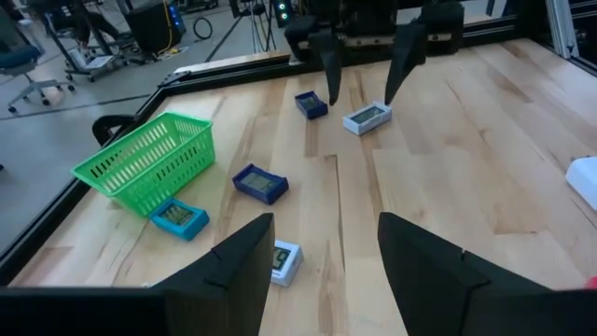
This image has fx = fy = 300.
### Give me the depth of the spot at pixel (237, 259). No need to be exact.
Depth: 7 cm.

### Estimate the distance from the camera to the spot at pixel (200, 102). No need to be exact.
Close to 60 cm.

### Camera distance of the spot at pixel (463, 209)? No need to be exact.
It's roughly 29 cm from the lens.

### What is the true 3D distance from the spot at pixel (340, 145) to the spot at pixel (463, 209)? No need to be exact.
Estimated: 17 cm.

